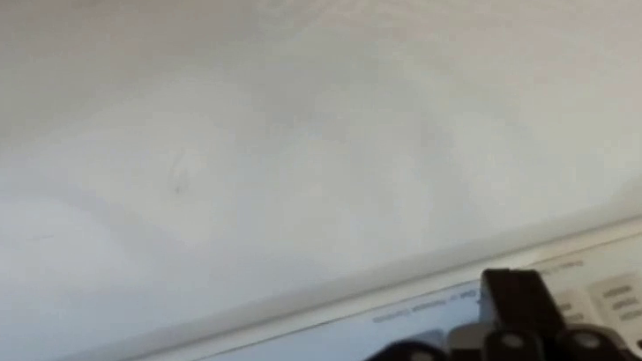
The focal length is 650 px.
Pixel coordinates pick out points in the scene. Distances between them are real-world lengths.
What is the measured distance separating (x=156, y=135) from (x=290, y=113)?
61 mm

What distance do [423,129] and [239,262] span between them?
96 mm

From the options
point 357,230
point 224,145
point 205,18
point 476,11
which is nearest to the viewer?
point 357,230

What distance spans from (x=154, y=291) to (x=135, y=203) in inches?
2.16

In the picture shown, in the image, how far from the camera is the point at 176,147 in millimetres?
291

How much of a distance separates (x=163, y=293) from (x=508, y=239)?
11.4cm

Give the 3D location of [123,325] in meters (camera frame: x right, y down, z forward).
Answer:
(-0.061, 0.046, 0.208)

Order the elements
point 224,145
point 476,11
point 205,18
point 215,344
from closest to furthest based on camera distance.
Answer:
point 215,344, point 224,145, point 476,11, point 205,18

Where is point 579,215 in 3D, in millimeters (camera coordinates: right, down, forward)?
(86, 11, 207)

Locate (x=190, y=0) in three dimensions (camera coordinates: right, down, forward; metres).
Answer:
(-0.081, -0.113, 0.432)

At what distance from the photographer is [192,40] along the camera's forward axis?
0.383 meters

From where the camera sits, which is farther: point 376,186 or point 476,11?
point 476,11

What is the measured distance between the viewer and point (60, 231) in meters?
0.257

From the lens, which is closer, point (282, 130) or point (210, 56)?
point (282, 130)

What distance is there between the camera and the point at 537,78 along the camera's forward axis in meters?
0.283

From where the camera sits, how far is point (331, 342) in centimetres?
18.2

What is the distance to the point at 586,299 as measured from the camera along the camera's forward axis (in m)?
0.175

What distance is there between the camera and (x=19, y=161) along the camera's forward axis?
30.7 cm

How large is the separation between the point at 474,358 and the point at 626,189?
0.119 metres

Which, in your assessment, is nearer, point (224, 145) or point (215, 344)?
point (215, 344)

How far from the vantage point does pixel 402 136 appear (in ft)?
0.873

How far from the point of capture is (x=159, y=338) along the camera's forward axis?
201 mm

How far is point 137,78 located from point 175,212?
4.95 inches
